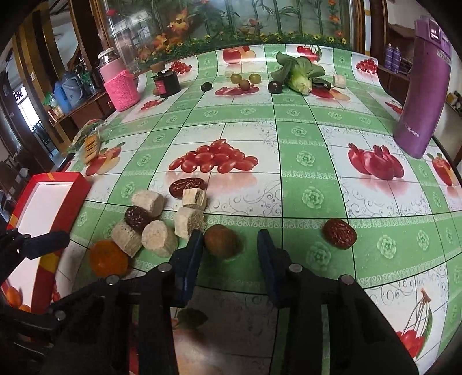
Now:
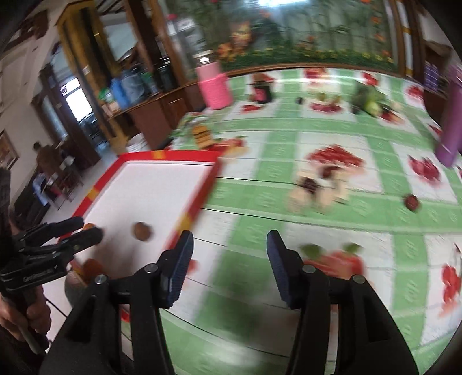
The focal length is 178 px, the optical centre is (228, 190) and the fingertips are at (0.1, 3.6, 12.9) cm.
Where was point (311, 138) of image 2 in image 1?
[192, 135]
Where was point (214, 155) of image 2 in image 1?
[79, 176]
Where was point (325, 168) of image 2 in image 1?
[178, 184]
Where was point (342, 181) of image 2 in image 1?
[188, 208]
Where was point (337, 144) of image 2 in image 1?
[223, 139]
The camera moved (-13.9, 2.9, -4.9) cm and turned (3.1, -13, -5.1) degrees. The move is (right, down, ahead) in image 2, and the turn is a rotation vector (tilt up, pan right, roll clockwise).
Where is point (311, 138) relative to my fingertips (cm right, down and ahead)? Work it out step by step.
In image 1: (192, 135)
Lens distortion: too large to triangulate
Depth by eye ≈ 28.4 cm
Right of the camera ≈ 14.7 cm
Down from the camera ≈ -9.2 cm
From the fingertips = (right, down, depth) − fingertips = (14.7, -9.2, 28.4) − (0.1, 3.6, 12.9) = (14.6, -12.8, 15.5) cm
Between the fingers? no
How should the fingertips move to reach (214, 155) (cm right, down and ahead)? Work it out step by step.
In image 1: (79, 176)
Lens distortion: too large to triangulate
Depth by eye ≈ 27.7 cm
Right of the camera = (x − centre x) × depth / focal length = (214 − 228) × 27.7 / 178 = -2.2 cm
Down from the camera = (y − centre y) × depth / focal length = (155 − 190) × 27.7 / 178 = -5.4 cm
From the fingertips = (right, down, depth) − fingertips = (-2.2, -5.4, 27.7) − (0.1, 3.6, 12.9) = (-2.3, -9.0, 14.8) cm
Between the fingers? no
